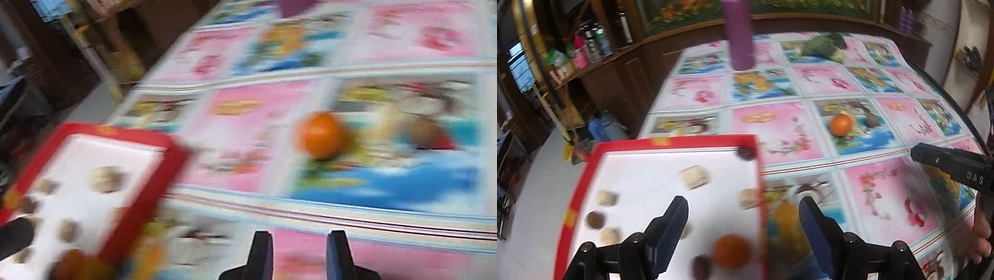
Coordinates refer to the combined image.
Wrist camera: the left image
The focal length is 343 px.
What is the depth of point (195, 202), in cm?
26.2
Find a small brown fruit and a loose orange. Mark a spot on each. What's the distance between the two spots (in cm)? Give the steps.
Small brown fruit: pixel (423, 130), depth ≈ 20.3 cm
Loose orange: pixel (323, 136), depth ≈ 22.1 cm
Difference in the image plane ≈ 6.2 cm
Depth difference = 22.1 - 20.3 = 1.8 cm
Straight-line distance = sqrt(difference in the image plane^2 + depth difference^2) = sqrt(6.2^2 + 1.8^2) = 6.5 cm
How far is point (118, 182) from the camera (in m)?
0.302
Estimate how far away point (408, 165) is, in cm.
21.1
